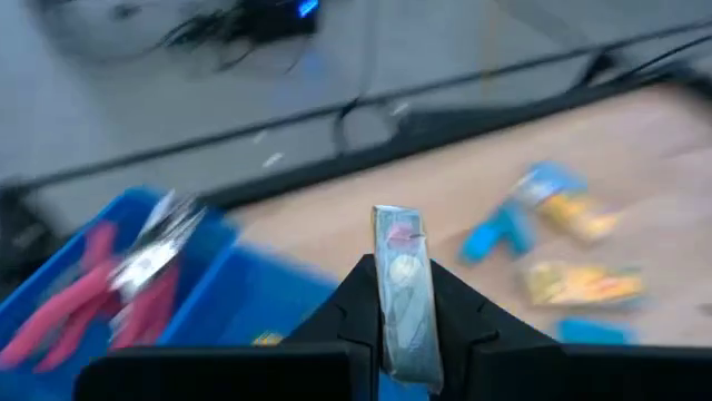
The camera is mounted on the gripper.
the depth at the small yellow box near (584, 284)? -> around 32.3 cm
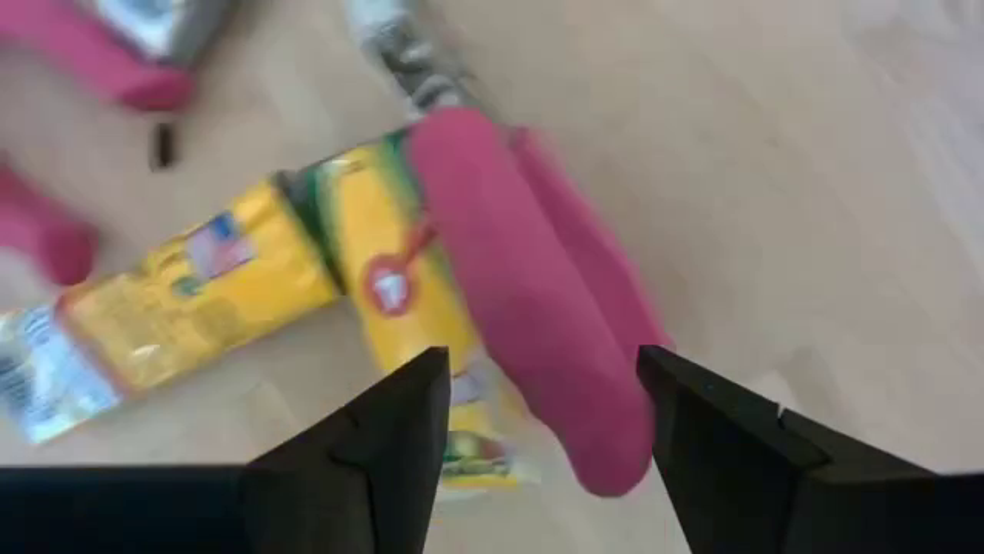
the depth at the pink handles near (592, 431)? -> around 9.1 cm
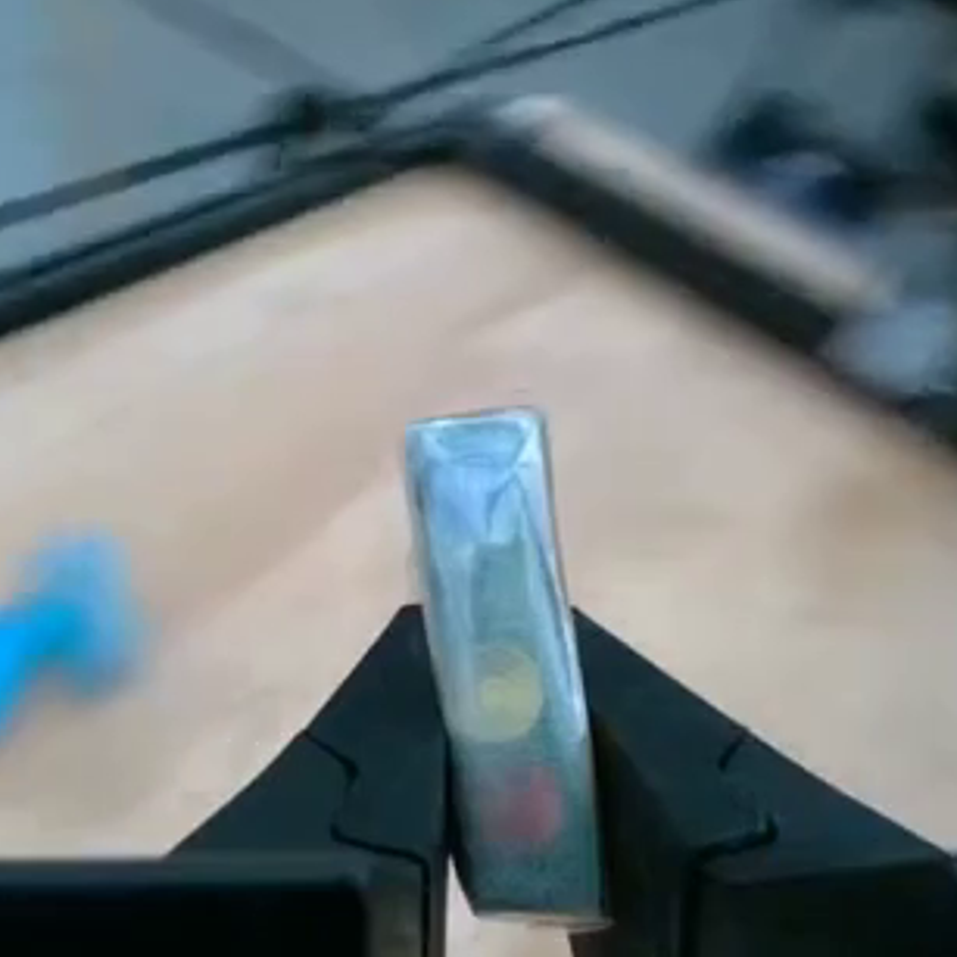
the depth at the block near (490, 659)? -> around 7.9 cm
